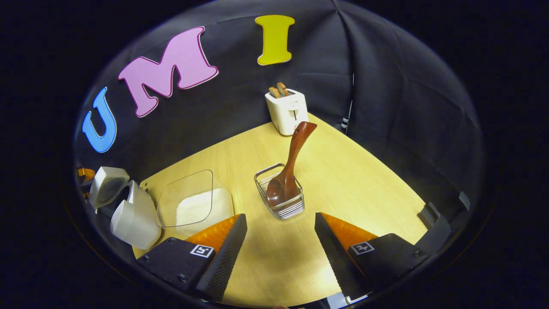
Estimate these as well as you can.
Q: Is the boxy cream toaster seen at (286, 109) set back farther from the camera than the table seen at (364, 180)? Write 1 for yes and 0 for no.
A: 1
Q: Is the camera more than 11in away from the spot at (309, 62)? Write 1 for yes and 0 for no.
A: 1
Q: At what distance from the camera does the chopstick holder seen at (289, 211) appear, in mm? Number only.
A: 255
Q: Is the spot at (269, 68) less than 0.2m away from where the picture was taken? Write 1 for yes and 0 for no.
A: 0
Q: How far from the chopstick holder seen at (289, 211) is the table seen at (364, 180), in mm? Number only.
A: 215
